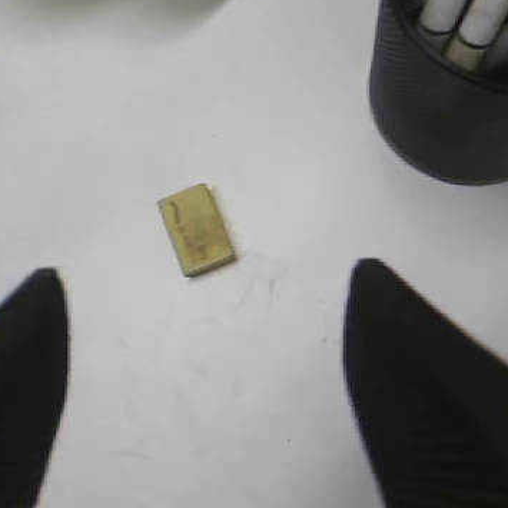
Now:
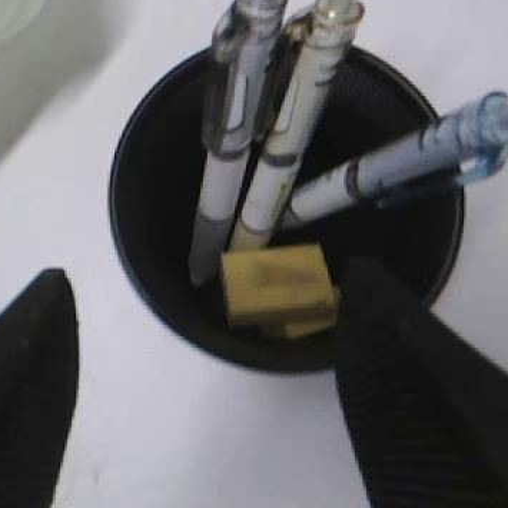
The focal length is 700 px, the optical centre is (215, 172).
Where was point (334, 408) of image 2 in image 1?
out of view
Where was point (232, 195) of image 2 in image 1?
[460, 1]
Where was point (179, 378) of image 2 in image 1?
[368, 197]
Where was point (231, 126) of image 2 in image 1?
out of view
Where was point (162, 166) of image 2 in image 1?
out of view
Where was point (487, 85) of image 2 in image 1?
out of view
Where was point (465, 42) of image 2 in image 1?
out of view
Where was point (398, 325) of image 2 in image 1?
on the gripper
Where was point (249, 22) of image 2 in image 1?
out of view
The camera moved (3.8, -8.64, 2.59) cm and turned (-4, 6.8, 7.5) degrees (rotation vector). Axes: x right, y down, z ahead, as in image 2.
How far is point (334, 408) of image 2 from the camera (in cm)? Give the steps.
Match in image 1: out of view, so can't triangulate
Depth by eye ≈ 23.9 cm
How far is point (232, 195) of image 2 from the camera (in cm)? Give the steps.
Match in image 1: (460, 1)
Lens distortion: small
Without the rotation = (460, 1) rotated by (4, -6.8, -7.5) degrees = (347, -70)
Disparity in y = -70 - 195 = -265 px
Pixels from centre = -70 - 172 = -242 px
Depth = (focal length × move down - pixels from centre × move ahead) / disparity = (700 × (-8.64) - (-242) × 2.59) / (-265) = (-6048 - (-626.78)) / (-265) = -5421.22 / (-265) = 20.5 cm
